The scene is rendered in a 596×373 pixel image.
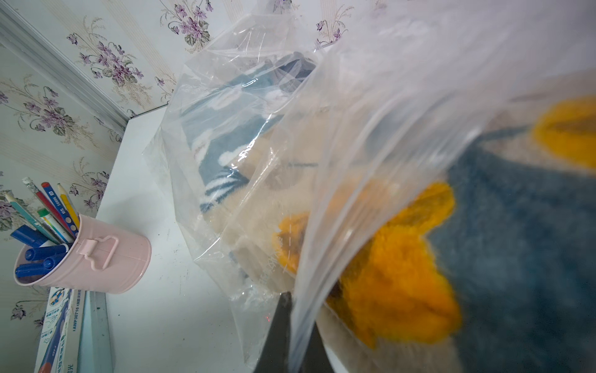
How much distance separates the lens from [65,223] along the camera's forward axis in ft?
0.951

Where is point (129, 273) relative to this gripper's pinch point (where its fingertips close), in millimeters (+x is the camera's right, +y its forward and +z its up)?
(-256, 226, -79)

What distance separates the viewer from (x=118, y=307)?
0.325 metres

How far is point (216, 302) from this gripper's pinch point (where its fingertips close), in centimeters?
25.0

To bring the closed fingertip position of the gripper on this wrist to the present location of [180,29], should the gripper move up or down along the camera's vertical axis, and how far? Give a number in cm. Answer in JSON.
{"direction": "up", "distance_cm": 39.0}

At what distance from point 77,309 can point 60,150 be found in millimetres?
358

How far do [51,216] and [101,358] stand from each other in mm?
191

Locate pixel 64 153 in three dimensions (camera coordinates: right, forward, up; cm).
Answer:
(-52.1, 47.0, 6.5)

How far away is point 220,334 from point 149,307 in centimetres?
12.9

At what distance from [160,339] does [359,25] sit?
69.8 cm

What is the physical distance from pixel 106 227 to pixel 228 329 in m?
0.221

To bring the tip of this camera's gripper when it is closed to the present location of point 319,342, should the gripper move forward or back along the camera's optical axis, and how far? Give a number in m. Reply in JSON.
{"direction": "back", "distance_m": 0.029}

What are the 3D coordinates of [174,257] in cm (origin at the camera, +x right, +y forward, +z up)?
(-19.9, 34.3, -11.3)

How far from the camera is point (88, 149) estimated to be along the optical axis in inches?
20.51

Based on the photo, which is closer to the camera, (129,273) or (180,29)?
(129,273)

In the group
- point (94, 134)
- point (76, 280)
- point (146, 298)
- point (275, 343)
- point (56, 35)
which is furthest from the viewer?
point (94, 134)

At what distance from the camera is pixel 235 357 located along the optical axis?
0.845 ft

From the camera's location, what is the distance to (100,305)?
1.054 ft

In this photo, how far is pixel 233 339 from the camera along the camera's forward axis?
10.51 inches

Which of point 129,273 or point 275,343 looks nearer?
point 275,343

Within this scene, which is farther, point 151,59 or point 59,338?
point 151,59

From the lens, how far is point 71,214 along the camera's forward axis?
10.57 inches

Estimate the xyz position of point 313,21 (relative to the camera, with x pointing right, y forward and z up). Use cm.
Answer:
(4.6, 51.2, 37.4)

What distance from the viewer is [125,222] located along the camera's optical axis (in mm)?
405

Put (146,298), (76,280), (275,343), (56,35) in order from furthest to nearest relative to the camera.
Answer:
(56,35)
(146,298)
(76,280)
(275,343)

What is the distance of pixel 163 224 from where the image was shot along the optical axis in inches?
14.92

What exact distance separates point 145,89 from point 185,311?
560 millimetres
